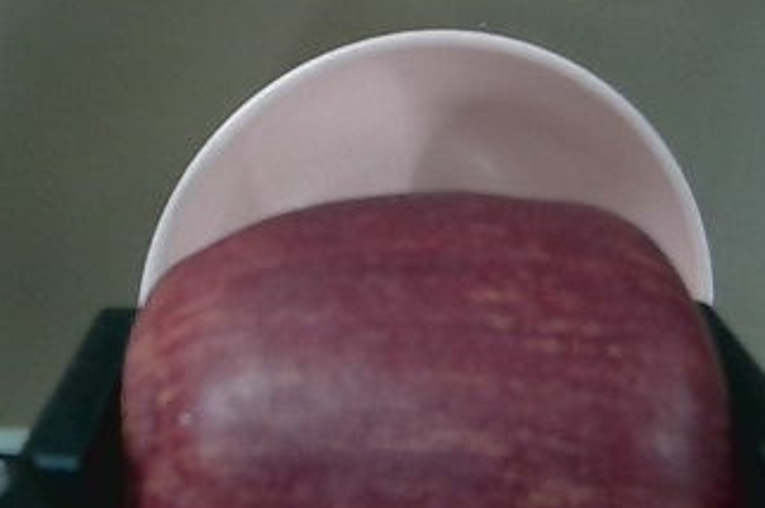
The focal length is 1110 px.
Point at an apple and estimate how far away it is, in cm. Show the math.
Location: (428, 440)
Edges: (124, 429), (728, 429)
Span in the image = 728 - 124 = 604 px
True span: about 6.3 cm
Distance from the camera = focal length * true span / span in the image = 1110 * 6.3 / 604 = 11.6 cm
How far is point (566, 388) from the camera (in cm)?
10.8
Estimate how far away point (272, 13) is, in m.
0.270
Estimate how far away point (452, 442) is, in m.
0.105
